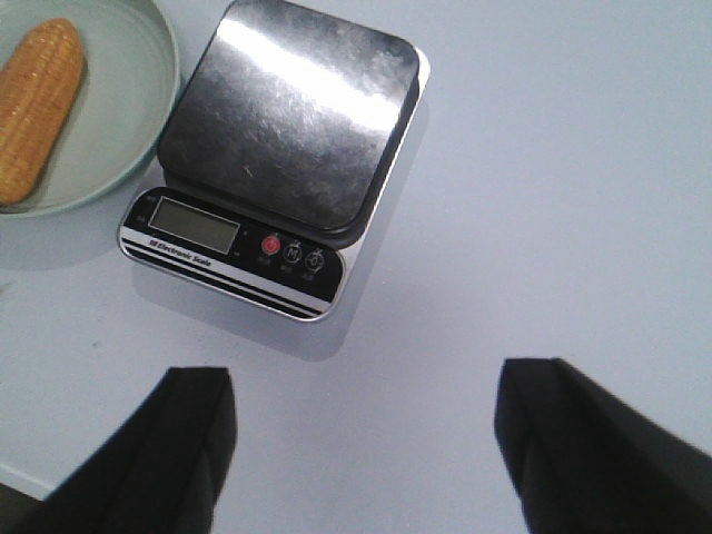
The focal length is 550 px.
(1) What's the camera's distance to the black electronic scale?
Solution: The camera is 34.2 centimetres from the black electronic scale.
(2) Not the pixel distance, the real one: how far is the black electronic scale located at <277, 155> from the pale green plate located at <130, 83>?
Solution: Around 13.5 centimetres, point to point.
